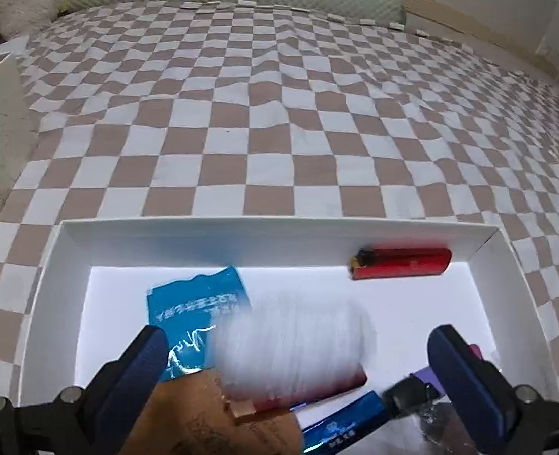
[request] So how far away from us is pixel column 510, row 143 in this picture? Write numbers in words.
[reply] Thirty-eight centimetres
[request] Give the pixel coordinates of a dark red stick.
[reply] column 328, row 386
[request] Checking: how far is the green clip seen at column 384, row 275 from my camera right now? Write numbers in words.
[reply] No green clip in this image
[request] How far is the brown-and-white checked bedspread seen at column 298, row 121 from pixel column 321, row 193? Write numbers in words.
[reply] Ten centimetres
